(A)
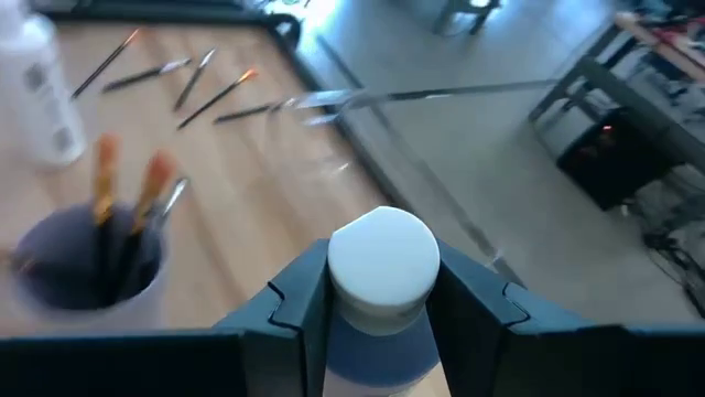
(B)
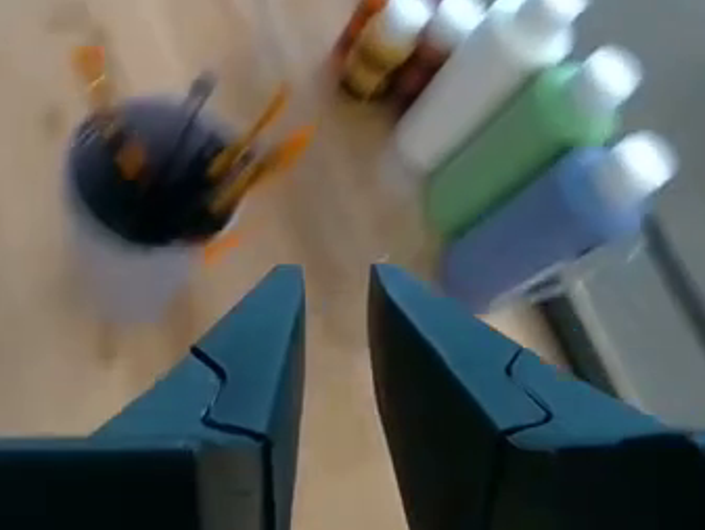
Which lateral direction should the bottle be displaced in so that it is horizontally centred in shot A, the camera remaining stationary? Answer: right
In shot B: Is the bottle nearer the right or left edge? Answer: right
